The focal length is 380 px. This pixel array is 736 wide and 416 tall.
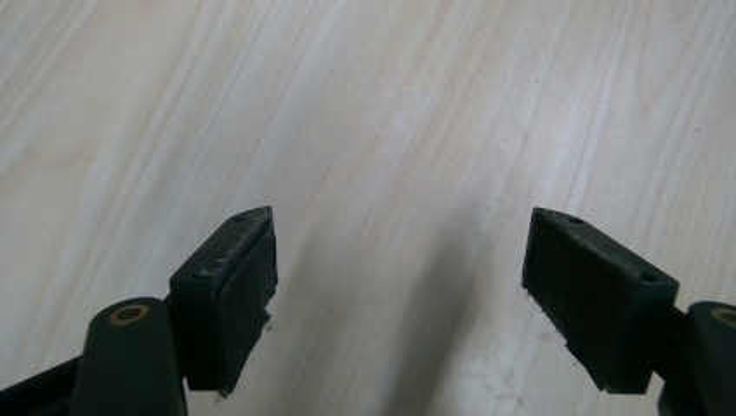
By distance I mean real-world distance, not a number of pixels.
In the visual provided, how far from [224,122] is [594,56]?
135 mm

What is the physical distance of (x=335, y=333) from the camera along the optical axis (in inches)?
4.72

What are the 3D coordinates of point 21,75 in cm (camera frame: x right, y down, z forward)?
(-11.8, -4.5, 12.8)

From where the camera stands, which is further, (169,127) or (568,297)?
(169,127)

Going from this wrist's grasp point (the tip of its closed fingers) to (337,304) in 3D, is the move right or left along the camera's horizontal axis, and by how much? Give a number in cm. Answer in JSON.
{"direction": "left", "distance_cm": 1.9}

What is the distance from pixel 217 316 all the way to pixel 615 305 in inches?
2.81

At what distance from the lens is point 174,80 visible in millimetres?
130

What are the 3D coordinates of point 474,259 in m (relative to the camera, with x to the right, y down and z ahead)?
(0.035, 0.017, 0.125)

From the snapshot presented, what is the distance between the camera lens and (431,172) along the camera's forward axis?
129 millimetres

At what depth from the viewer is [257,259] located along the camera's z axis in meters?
0.082

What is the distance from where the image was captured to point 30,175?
123mm

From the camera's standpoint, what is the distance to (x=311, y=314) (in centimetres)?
12.0

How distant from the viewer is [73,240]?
0.121m

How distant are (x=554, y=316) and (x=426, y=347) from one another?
47 millimetres

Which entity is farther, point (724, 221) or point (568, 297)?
point (724, 221)

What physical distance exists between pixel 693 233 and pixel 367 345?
0.388 feet

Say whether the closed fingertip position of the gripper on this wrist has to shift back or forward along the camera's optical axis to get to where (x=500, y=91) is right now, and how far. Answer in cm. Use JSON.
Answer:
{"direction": "forward", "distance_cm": 2.0}

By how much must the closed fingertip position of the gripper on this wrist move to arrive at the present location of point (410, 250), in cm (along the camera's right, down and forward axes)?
(0.4, 0.6, 1.1)

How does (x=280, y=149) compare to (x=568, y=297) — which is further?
(x=280, y=149)

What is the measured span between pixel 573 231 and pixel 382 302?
6.2 cm

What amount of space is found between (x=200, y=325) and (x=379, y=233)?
0.069m

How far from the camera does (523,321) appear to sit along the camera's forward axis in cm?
12.3

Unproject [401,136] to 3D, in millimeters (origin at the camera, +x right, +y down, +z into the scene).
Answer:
(12, -25, 130)

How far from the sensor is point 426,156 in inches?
5.09

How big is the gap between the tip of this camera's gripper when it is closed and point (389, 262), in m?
0.015
